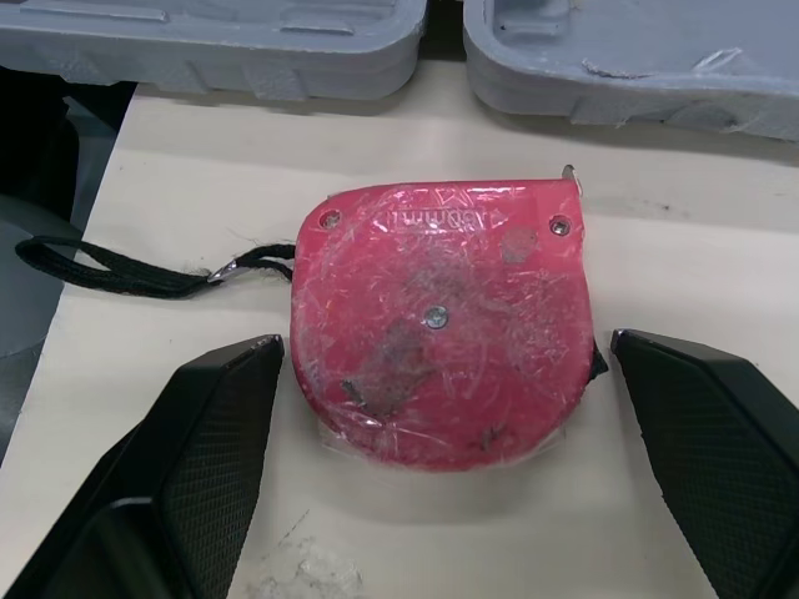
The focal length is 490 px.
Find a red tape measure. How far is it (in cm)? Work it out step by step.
Pixel: (443, 337)
Endpoints: (289, 332), (591, 321)
Span in the image = √((591 - 289)² + (332 - 321)²) = 302 px
Real span ≈ 5.4 cm
Distance = focal length · real span / span in the image = 490 · 5.4 / 302 = 8.8 cm
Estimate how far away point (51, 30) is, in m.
0.105
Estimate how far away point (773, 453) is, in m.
0.059
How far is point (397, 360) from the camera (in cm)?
8.5
